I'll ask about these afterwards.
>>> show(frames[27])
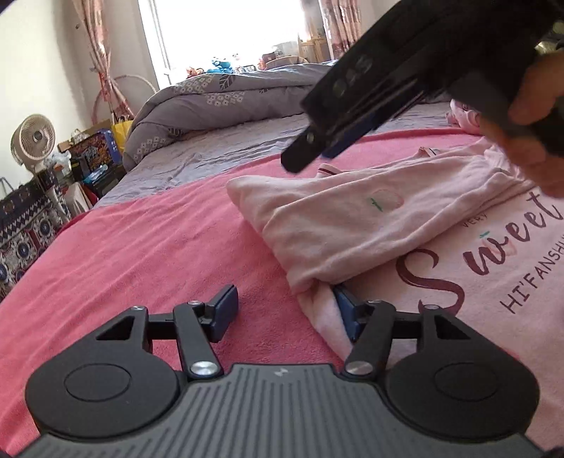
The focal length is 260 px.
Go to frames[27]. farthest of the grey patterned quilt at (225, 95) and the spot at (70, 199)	The spot at (70, 199).
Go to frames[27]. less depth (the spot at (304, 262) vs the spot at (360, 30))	The spot at (304, 262).
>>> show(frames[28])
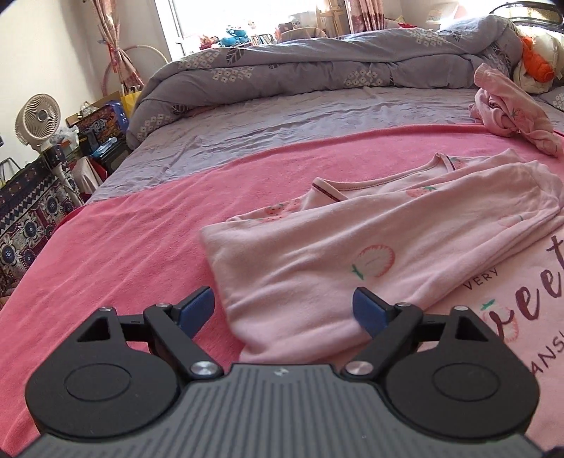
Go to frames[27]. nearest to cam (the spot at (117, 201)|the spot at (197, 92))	The spot at (117, 201).
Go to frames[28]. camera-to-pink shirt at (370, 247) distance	0.186 meters.
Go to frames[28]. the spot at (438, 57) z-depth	0.685 meters.
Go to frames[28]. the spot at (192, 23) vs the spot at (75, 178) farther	The spot at (192, 23).
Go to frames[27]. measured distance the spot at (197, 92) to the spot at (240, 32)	2.198 meters.
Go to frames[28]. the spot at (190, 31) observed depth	2.239 meters.
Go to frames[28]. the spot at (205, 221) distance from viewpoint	0.285 meters.
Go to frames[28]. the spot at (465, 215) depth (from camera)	0.199 meters.
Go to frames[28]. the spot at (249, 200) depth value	0.304 meters.
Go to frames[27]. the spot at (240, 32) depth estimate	2.301 meters.
